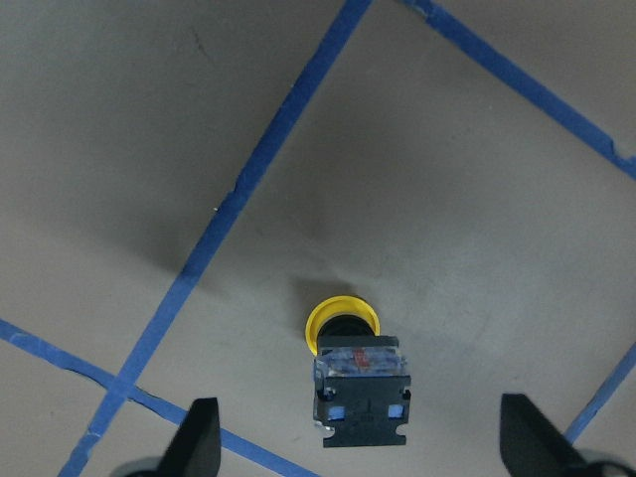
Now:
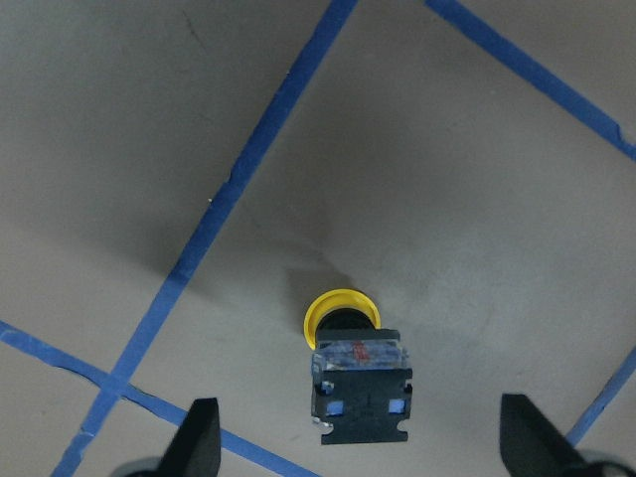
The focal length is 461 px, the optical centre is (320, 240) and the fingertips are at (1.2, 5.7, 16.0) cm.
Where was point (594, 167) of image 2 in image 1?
[589, 180]
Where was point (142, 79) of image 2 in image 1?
[150, 91]
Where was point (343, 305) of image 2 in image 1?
[344, 312]
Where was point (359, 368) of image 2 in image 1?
[360, 375]
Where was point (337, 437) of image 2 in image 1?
[338, 441]
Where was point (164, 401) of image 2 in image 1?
[169, 403]
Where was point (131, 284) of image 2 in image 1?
[138, 288]
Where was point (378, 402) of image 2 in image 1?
[377, 408]
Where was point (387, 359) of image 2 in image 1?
[386, 366]
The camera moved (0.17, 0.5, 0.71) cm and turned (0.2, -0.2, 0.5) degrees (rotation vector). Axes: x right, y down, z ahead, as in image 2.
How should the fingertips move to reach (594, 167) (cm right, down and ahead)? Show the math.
In image 1: (589, 180)
Lens distortion: small
With the camera's turn undone = (589, 180) rotated by (-0.2, 0.2, -0.5) degrees = (591, 179)
Shift in y = 179 − 167 = 12 px
Pixels from centre = 179 − 240 = -61 px
Depth = (focal length × move down − pixels from centre × move ahead) / shift = (461 × 0.5 − (-61) × 0.71) / 12 = (230.5 − (-43.31)) / 12 = 273.81 / 12 = 22.8 cm
Right of the camera = (x − centre x) × depth / focal length = (594 − 320) × 22.8 / 461 = 13.6 cm
Down from the camera = (y − centre y) × depth / focal length = (167 − 240) × 22.8 / 461 = -3.6 cm
From the fingertips = (right, down, depth) − fingertips = (13.6, -3.6, 22.8) − (1.2, 5.7, 16.0) = (12.4, -9.3, 6.8) cm
Between the fingers? no
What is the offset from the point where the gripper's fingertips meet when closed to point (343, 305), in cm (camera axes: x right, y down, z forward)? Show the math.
In image 1: (344, 312)
Lens distortion: small
With the camera's turn undone = (344, 312) rotated by (-0.2, 0.2, -0.5) degrees = (346, 313)
Shift in y = 313 − 305 = 8 px, too small to triangulate
Depth by eye ≈ 23.0 cm
Right of the camera = (x − centre x) × depth / focal length = (343 − 320) × 23.0 / 461 = 1.1 cm
Down from the camera = (y − centre y) × depth / focal length = (305 − 240) × 23.0 / 461 = 3.2 cm
From the fingertips = (right, down, depth) − fingertips = (1.1, 3.2, 23.0) − (1.2, 5.7, 16.0) = (-0.1, -2.5, 7.0) cm
Between the fingers? no
